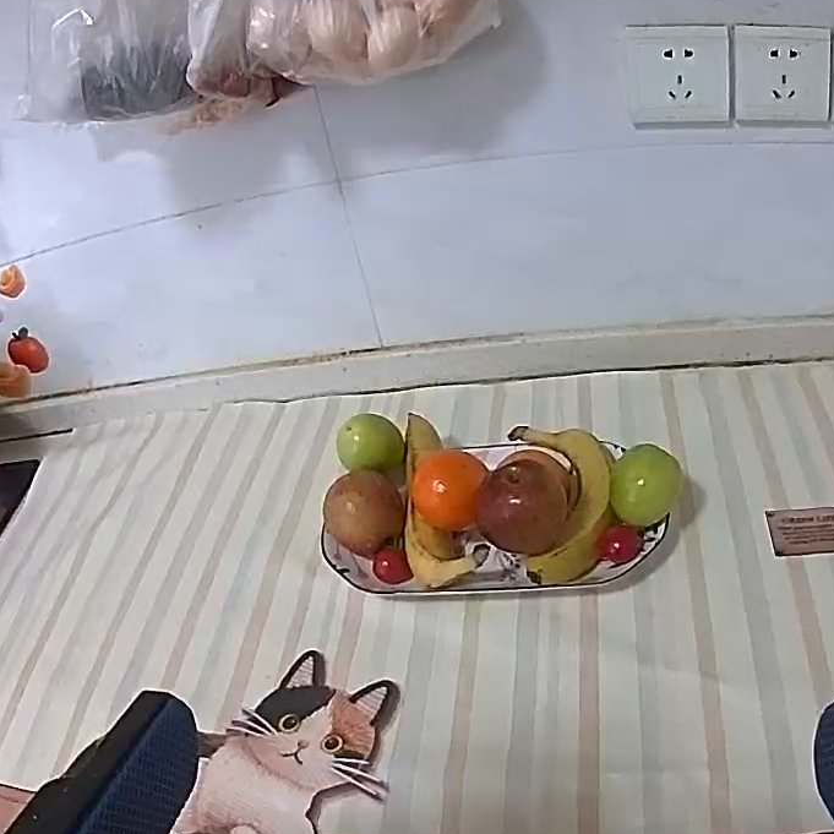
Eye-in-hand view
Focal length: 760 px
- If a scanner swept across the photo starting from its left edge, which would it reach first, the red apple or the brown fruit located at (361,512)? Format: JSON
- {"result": "the brown fruit"}
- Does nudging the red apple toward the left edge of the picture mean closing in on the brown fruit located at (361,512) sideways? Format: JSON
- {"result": "yes"}
